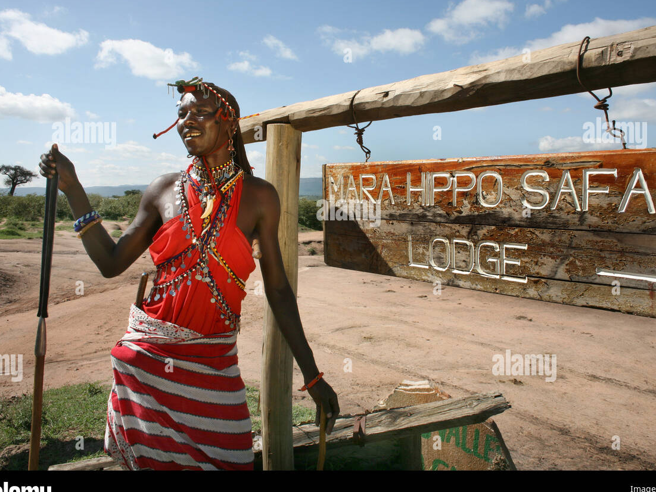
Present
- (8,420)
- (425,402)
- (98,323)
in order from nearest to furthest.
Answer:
(425,402) < (8,420) < (98,323)

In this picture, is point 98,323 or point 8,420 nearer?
point 8,420

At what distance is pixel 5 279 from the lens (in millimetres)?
9768

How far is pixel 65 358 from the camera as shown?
582cm

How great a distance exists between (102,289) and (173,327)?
29.4ft

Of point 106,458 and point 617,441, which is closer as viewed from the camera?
point 106,458

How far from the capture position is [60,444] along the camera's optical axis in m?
3.69

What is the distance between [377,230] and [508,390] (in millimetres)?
3121

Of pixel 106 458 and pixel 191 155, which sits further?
pixel 106 458

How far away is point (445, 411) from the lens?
8.65 ft

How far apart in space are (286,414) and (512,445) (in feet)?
7.37

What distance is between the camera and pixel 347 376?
16.0 feet

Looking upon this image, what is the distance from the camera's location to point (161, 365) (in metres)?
1.69

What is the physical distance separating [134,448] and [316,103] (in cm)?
172

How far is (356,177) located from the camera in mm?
2233

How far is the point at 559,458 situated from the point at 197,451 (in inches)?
111

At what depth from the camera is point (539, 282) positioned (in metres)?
1.66

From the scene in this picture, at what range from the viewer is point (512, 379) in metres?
4.72

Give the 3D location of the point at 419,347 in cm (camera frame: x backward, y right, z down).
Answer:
(-573, 116, 129)

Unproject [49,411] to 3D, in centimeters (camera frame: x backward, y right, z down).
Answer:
(-413, -244, 145)

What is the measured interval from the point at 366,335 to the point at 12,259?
372 inches

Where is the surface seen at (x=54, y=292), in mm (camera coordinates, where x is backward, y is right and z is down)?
(-9363, -5457, 931)
